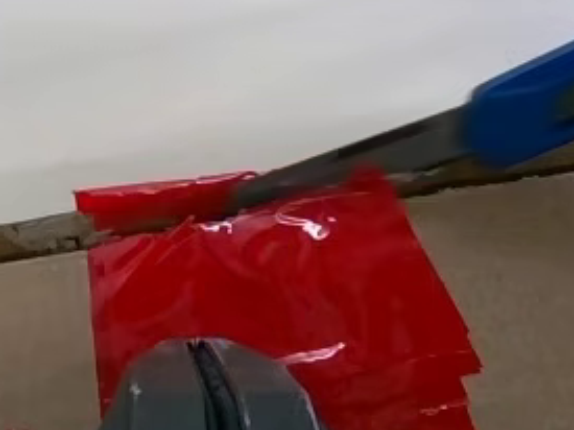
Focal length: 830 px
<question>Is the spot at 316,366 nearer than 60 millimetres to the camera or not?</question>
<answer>No.</answer>
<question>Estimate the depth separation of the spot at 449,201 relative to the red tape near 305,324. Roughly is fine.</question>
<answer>The depth offset of the spot at 449,201 relative to the red tape near 305,324 is 23 millimetres.</answer>
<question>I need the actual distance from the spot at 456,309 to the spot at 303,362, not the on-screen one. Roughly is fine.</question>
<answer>The estimated distance from the spot at 303,362 to the spot at 456,309 is 23 millimetres.</answer>
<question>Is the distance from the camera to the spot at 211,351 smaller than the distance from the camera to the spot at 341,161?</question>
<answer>Yes.</answer>
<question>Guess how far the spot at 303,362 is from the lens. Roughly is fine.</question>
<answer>The spot at 303,362 lies at roughly 107 millimetres from the camera.</answer>
